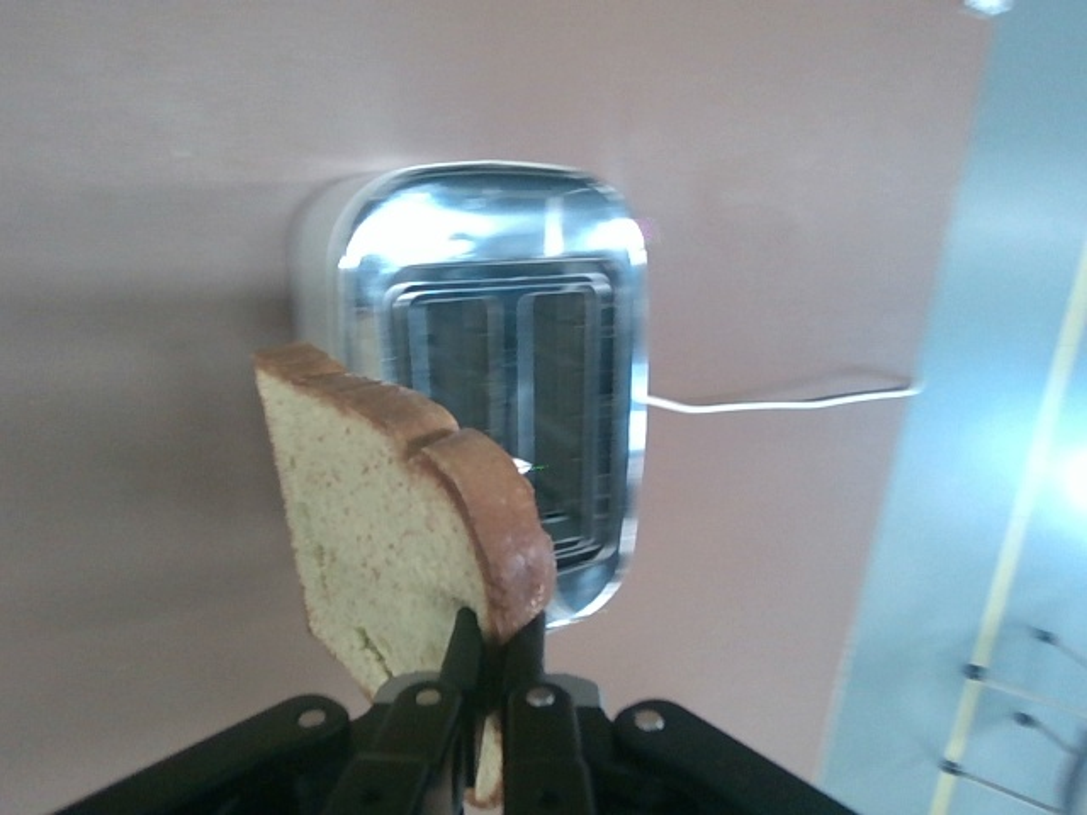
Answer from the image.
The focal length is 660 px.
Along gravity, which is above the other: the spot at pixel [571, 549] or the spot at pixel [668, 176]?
spot at pixel [571, 549]
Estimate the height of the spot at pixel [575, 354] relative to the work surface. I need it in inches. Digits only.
6.9
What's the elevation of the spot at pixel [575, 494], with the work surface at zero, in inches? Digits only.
6.7
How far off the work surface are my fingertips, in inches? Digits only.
13.4
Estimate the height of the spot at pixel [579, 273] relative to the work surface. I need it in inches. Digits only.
7.3
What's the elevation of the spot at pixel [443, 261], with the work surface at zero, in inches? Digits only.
7.3
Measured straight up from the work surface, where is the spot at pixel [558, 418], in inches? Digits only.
6.5
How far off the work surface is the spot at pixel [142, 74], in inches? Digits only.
0.0
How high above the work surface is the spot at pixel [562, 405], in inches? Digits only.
6.5
